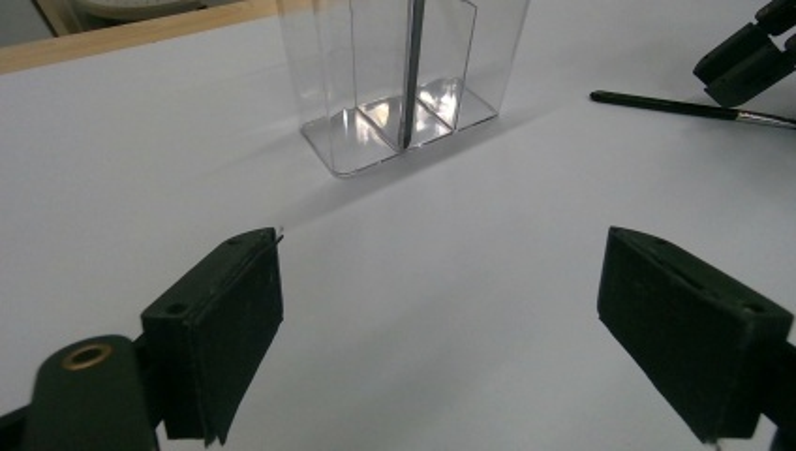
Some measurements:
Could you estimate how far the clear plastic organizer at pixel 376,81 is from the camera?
7.9 inches

